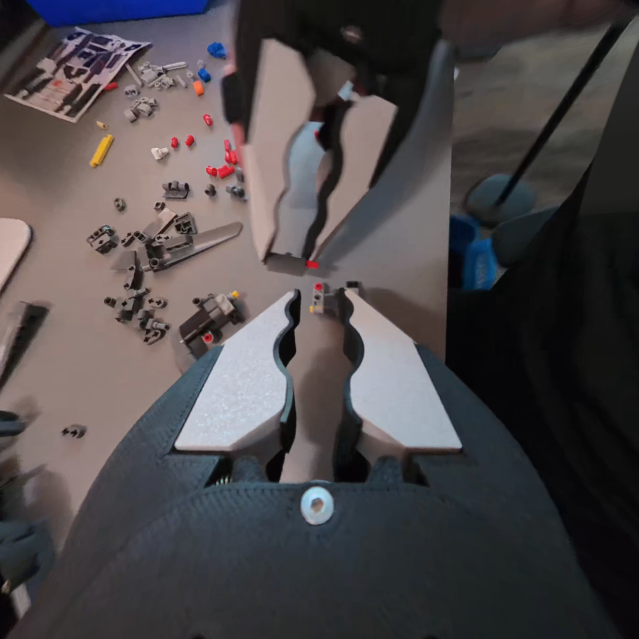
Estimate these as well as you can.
From where the picture was taken, the spot at column 226, row 22 is about 13.6 inches away.
Along the camera's viewing axis, the spot at column 283, row 605 is 1.5 inches out.
Looking through the camera, the spot at column 337, row 362 is about 7.2 inches away.
Measured from the camera, the spot at column 226, row 368 is 3.3 inches away.
From the viewpoint of this photo, the spot at column 637, row 248 is 5.8 inches away.
Along the camera's viewing axis, the spot at column 590, row 241 is 6.5 inches out.
